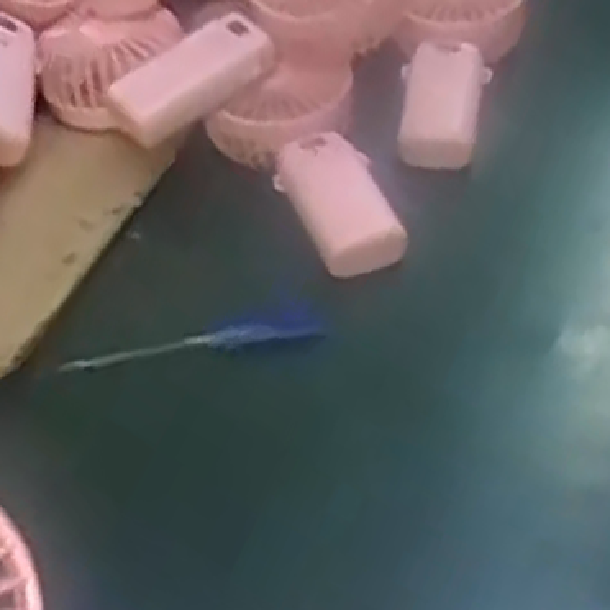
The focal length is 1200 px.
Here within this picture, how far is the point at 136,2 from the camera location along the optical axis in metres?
0.696

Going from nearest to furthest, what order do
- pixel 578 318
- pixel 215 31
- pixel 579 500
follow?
pixel 579 500 < pixel 578 318 < pixel 215 31

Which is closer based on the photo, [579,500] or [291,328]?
[579,500]

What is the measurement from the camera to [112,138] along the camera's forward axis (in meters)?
0.699

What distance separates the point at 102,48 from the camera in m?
0.688

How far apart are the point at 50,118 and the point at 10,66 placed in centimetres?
4.7

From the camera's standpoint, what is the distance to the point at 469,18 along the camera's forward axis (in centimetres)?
73.8

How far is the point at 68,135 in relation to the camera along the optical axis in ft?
2.312

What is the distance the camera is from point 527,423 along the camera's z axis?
0.565m

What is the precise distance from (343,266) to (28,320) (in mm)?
158

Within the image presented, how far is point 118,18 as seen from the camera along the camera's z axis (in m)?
0.705

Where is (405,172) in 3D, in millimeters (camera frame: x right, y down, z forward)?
(58, -76, 688)

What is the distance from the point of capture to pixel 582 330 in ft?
1.921

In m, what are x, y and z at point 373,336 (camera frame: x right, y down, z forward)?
(0.034, 0.016, 0.595)

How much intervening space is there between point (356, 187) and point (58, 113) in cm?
18.5

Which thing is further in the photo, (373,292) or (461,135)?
(461,135)

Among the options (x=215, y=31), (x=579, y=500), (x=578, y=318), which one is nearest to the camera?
(x=579, y=500)

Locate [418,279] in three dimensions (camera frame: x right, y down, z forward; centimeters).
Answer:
(5.8, -1.3, 61.4)

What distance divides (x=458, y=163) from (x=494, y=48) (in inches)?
3.86

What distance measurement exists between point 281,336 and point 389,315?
2.16 inches

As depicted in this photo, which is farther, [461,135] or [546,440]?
[461,135]

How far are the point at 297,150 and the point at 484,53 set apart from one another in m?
0.158

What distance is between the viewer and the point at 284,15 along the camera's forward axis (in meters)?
0.674
